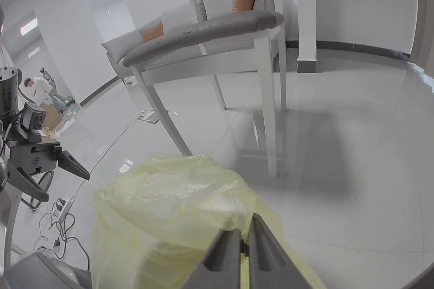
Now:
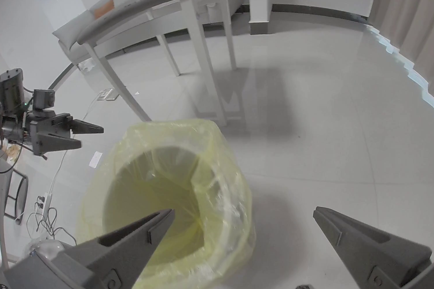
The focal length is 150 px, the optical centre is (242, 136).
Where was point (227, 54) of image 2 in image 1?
[278, 93]
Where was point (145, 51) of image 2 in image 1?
[192, 78]
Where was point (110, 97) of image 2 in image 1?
[151, 119]
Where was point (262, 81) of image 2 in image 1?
[314, 126]
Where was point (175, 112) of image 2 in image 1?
[219, 151]
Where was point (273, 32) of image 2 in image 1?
[320, 71]
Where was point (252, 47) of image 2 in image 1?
[300, 87]
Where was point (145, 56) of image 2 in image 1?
[190, 83]
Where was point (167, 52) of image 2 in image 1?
[214, 82]
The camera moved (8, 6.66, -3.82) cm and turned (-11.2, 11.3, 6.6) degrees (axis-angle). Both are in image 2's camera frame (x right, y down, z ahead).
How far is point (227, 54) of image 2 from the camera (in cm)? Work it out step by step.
In image 1: (278, 93)
Lens distortion: too large to triangulate
Depth ≈ 86.3 cm
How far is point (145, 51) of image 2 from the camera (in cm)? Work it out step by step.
In image 1: (192, 78)
Lens distortion: too large to triangulate
Depth ≈ 115.1 cm
